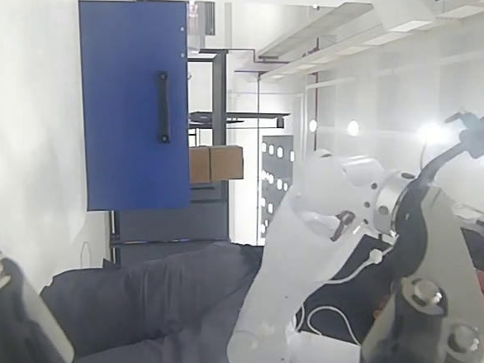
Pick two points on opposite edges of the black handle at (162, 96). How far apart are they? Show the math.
True span ≈ 13.5 cm
Opposite edges: (162, 71), (164, 143)
Apparent span = √((164 − 162)² + (143 − 71)²) = 72 px
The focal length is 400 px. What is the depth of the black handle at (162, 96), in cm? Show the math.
Depth = focal length × true span ÷ apparent span = 400 × 13.5 ÷ 72 = 75.0 cm
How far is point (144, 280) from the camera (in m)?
1.00
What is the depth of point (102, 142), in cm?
72.1
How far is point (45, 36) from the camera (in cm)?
46.5
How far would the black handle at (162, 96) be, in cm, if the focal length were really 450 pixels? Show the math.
Depth = focal length × true span ÷ apparent span = 450 × 13.5 ÷ 72 = 84.4 cm
